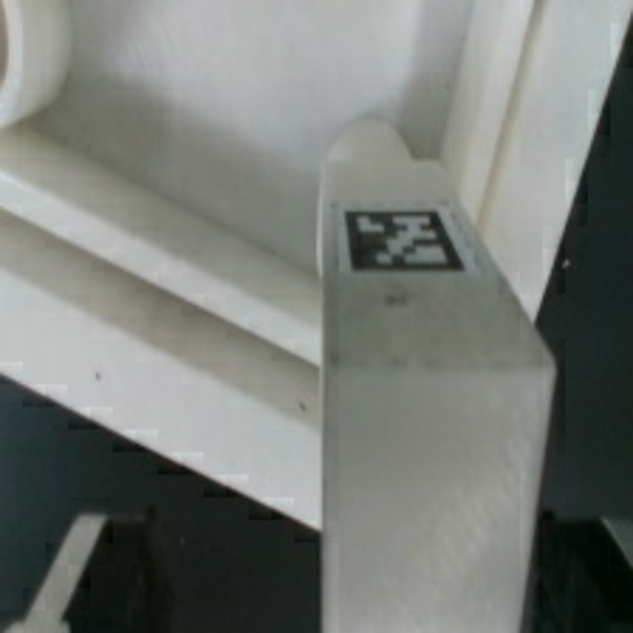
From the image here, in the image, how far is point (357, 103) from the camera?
14.5 cm

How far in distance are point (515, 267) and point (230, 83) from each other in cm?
9.3

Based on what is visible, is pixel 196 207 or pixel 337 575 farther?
pixel 196 207

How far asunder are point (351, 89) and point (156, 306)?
0.237 feet

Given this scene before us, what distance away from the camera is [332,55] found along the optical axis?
0.142m

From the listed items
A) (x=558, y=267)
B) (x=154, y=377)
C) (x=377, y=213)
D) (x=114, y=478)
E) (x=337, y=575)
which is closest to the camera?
(x=337, y=575)

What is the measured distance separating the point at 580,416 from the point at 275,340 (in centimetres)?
12.0

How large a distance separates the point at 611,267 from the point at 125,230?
0.162 meters

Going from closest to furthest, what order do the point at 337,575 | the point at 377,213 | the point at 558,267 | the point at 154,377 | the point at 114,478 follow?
the point at 337,575
the point at 377,213
the point at 154,377
the point at 558,267
the point at 114,478

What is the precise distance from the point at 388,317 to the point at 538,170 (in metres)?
0.080

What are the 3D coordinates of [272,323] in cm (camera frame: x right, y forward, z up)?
(-1.5, 13.6, -0.2)

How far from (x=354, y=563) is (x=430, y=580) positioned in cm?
1.1

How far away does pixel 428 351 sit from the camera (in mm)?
60

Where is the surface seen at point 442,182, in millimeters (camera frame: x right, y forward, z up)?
(29, 107, 17)

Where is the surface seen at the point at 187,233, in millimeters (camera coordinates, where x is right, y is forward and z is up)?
(-43, 143, 14)

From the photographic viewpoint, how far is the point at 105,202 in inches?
5.31

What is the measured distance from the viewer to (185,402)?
0.452ft

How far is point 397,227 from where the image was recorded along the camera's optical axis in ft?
0.291

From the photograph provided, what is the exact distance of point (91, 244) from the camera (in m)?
0.129

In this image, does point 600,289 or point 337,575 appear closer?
point 337,575

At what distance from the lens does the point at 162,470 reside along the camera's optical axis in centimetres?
17.9

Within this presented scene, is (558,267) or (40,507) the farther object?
(40,507)

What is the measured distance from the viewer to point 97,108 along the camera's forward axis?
0.476 feet
